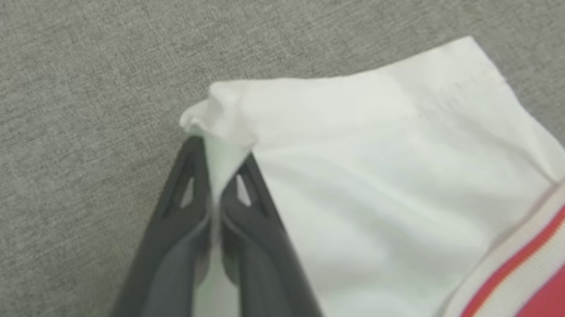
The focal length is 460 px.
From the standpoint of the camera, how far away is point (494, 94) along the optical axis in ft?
0.520

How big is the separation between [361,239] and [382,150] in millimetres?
27

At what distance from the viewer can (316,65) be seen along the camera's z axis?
0.516ft

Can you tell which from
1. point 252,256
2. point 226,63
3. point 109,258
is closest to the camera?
point 252,256

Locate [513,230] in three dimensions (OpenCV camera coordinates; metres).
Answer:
(0.069, 0.021, 0.154)

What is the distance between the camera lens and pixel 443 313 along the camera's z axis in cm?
14.4

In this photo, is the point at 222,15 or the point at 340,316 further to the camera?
the point at 222,15

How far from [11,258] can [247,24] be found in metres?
0.108

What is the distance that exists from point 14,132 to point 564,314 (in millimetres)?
177

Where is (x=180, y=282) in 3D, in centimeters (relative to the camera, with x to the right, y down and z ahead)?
(-1.6, 1.9, 7.0)

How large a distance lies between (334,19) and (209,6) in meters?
0.045

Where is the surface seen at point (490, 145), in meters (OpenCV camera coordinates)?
(0.064, -0.005, 0.155)

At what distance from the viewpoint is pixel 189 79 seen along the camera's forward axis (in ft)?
0.486

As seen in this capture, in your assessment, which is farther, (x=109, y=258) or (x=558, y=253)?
(x=558, y=253)

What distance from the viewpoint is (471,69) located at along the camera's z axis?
160mm

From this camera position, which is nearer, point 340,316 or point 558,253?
point 340,316

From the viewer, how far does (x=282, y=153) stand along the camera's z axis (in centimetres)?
13.3

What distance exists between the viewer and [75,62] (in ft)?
0.467

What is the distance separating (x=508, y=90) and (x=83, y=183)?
0.140 metres

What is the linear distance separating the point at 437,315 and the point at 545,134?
0.069m

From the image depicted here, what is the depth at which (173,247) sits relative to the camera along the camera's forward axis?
74 millimetres

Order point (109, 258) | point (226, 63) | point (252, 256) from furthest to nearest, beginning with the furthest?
point (226, 63) > point (109, 258) > point (252, 256)

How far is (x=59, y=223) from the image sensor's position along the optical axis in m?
0.130
